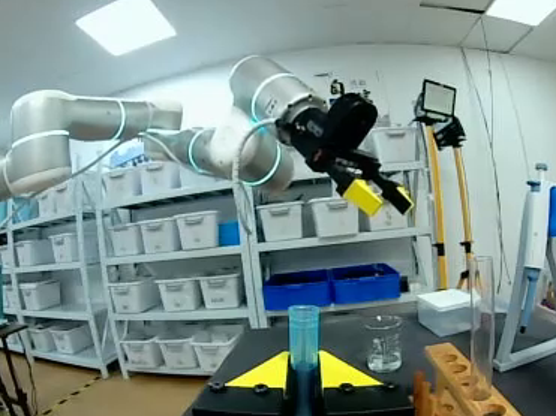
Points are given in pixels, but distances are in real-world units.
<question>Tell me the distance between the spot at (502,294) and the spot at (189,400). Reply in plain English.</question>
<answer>It comes to 2.62 m.</answer>
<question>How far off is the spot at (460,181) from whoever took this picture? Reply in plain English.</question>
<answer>Somewhere near 1.90 m.</answer>
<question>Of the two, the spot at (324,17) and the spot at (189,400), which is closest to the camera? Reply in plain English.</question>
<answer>I'd say the spot at (189,400).</answer>
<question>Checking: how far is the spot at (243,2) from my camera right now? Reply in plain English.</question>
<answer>1.89 m.</answer>
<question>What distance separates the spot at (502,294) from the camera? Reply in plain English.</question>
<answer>I'd estimate 2.15 m.</answer>
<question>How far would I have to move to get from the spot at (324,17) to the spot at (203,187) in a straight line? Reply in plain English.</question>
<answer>About 1.60 m apart.</answer>
